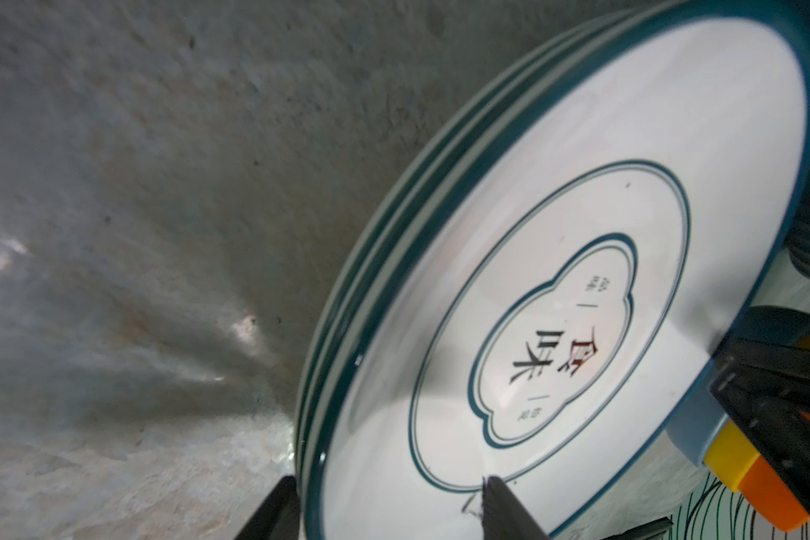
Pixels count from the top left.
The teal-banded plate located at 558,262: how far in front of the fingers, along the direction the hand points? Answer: 36 mm more.
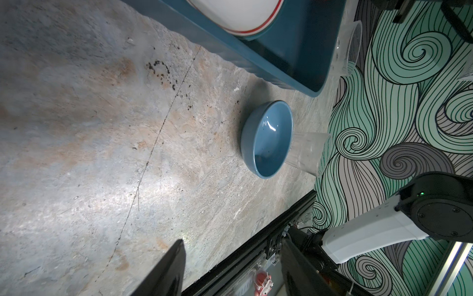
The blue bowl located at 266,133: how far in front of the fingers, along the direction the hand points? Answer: 221 mm more.
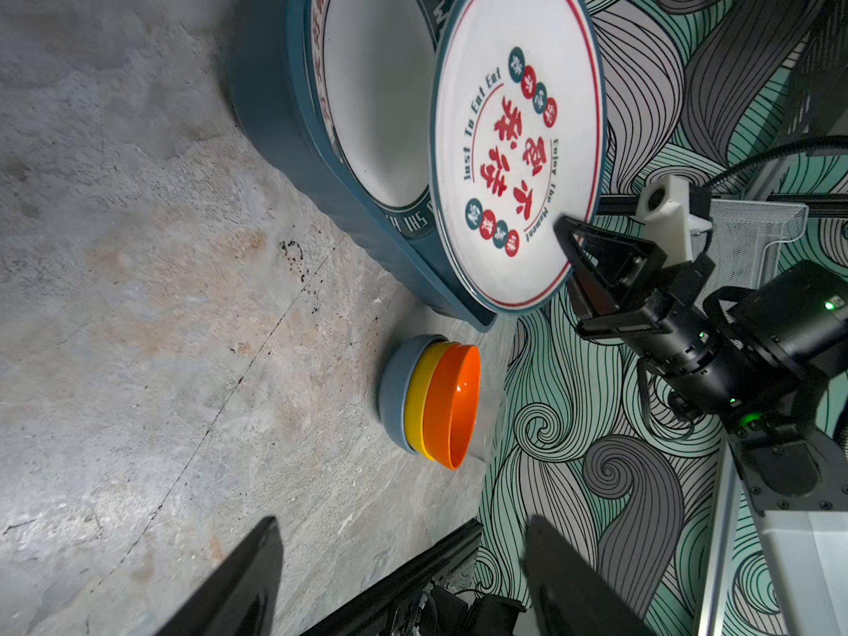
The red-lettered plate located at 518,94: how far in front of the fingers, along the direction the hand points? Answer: 210 mm more.
